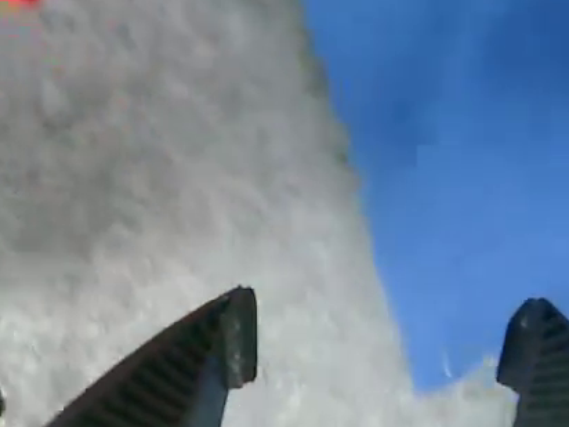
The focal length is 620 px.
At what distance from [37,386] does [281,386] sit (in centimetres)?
9.6

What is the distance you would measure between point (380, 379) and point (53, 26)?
177 mm

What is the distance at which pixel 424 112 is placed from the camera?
0.635 ft

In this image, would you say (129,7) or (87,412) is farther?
(129,7)

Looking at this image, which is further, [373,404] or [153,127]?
[373,404]

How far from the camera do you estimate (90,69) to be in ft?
0.644

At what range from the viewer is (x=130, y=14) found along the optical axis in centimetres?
18.9

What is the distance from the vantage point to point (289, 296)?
0.236 m

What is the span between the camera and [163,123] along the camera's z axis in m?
0.205

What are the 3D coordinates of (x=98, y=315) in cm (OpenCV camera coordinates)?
(-7.0, 3.8, 23.8)

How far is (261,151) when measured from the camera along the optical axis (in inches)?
8.26

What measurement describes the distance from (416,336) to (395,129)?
0.087 metres

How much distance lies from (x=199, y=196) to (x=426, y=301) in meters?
0.092

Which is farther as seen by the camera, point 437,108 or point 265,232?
point 265,232

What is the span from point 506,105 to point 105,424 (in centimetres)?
15.3

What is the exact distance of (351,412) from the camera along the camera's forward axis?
0.856 ft

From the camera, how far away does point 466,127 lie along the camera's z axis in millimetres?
196

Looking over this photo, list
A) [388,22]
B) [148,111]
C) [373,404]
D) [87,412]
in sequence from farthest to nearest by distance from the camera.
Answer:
[373,404], [148,111], [388,22], [87,412]

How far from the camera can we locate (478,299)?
9.03 inches

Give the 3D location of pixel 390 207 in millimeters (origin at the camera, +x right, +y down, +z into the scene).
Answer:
(36, -2, 210)

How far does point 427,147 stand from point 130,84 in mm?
97

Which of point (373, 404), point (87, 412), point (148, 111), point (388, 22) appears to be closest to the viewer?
point (87, 412)

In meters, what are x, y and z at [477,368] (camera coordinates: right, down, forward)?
(0.076, 0.061, 0.248)
